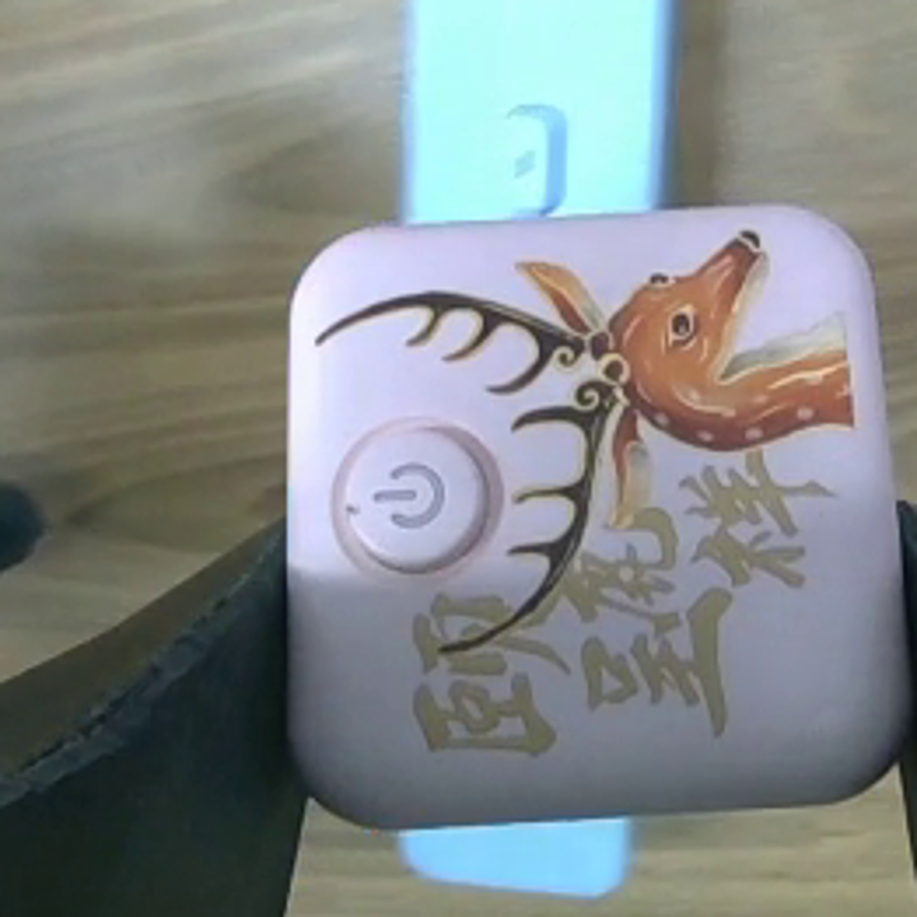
1. From this photo, how wide is the pink square deer-printed plug?
approximately 54 millimetres
